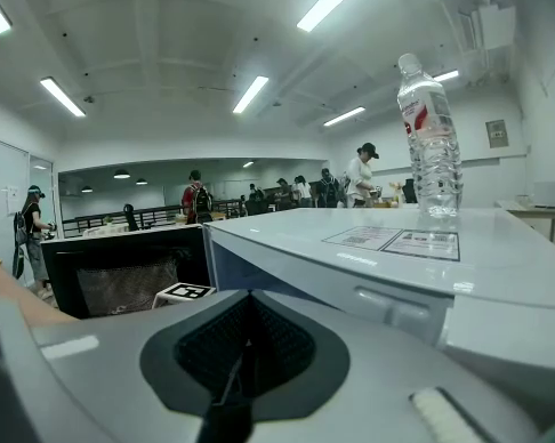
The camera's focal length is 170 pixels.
Q: distance between point column 118, row 180 and point column 131, row 80 (metres)? Leave out the unit.
2.48

how far point column 206, row 151 from point column 216, row 243
(Unit: metres) Leave out the unit.
4.22

Of point column 131, row 80 and point column 252, row 139, which sits deeper in the scene?
point column 252, row 139

What's the length of the vector from point column 167, row 93 to point column 401, row 128 (metres)? Leave out the unit.
6.08

Who's closer to the camera, point column 118, row 180 or point column 216, row 243?
point column 216, row 243

How far back from the lens is point column 167, row 93 (metres)? Leave out the unit.
2.77

How far from the camera would you say point column 401, row 128 is (metres)? Leave out the unit.
4.03

How far away from the viewer does point column 206, row 151 sit (metres)? Leave out the unit.
3.80

